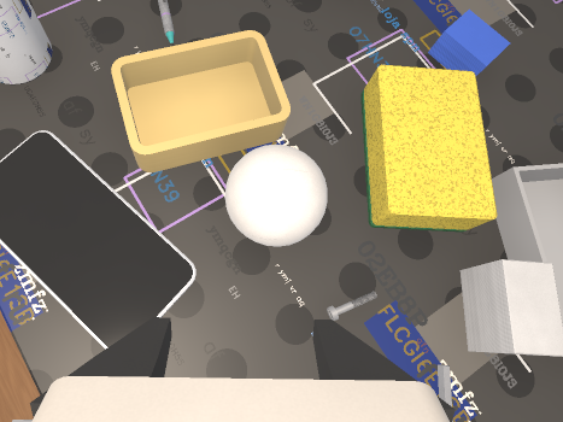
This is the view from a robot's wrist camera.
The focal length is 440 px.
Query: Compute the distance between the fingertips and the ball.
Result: 10.9 cm
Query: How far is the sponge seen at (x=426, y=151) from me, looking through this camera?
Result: 30.3 cm
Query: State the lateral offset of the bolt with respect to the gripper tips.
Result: right: 7.2 cm
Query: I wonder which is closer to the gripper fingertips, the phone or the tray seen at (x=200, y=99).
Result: the phone
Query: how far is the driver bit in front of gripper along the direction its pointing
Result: 8.9 cm
